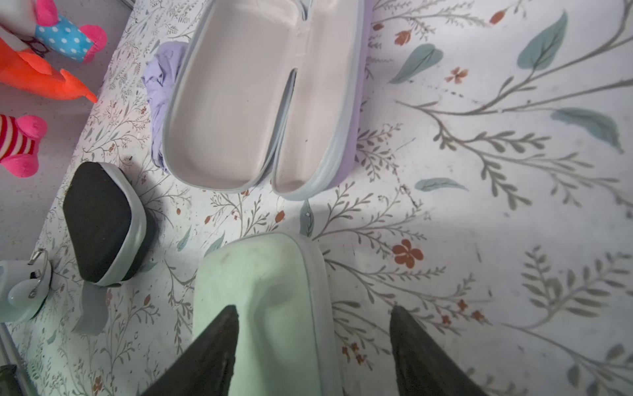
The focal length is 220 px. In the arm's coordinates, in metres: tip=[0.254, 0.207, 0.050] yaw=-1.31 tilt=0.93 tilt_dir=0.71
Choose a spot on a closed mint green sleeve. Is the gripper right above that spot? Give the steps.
Closed mint green sleeve: pixel (261, 274)
Spot straight below the gripper: (349, 310)
Offset right in the image: about -0.030 m
Offset up in the image: about 0.017 m
Image right, in the arm's axes = (cos(yaw), sin(yaw)) = (cos(-1.31), sin(-1.31)) = (0.258, -0.966)
Image up, in the arm's axes = (-sin(yaw), cos(yaw)) = (0.966, 0.258)
Move = offset right * image right + offset up * image up = -0.030 * (0.258, -0.966) + 0.017 * (0.966, 0.258) = (0.009, 0.033) m
New position = tip + move = (0.254, 0.207) + (0.009, 0.033) = (0.263, 0.240) m
Distance to move = sqrt(0.009^2 + 0.033^2) = 0.034 m
Lined up (within 0.02 m)? 0.034 >= 0.02, so no
